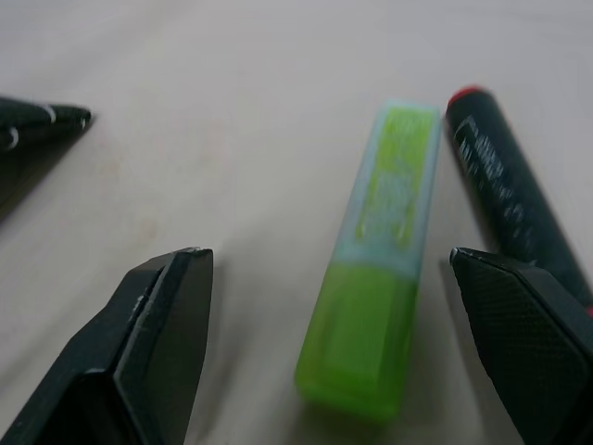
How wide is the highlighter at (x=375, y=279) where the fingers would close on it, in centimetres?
2.2
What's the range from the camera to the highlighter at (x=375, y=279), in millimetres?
87
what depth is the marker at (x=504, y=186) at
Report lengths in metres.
0.108
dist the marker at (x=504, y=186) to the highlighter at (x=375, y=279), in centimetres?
5.3
